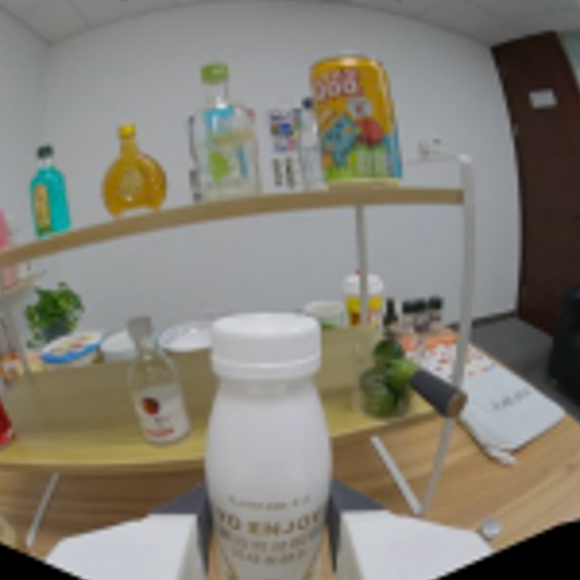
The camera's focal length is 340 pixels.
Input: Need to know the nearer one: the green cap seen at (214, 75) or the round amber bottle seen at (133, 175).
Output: The green cap
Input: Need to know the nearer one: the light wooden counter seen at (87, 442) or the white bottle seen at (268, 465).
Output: The white bottle
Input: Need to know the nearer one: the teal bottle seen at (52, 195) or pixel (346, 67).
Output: Pixel (346, 67)
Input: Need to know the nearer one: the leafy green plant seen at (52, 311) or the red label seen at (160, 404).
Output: The red label
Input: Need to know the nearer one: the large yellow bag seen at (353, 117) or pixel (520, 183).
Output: The large yellow bag seen at (353, 117)
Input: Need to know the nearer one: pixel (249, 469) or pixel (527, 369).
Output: Pixel (249, 469)
